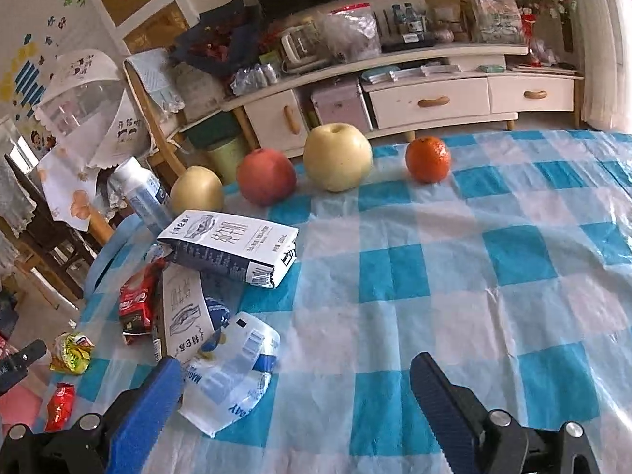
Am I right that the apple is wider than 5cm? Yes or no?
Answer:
yes
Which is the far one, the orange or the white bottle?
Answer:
the white bottle
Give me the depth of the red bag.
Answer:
29.5cm
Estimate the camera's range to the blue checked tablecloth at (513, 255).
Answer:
19.4cm
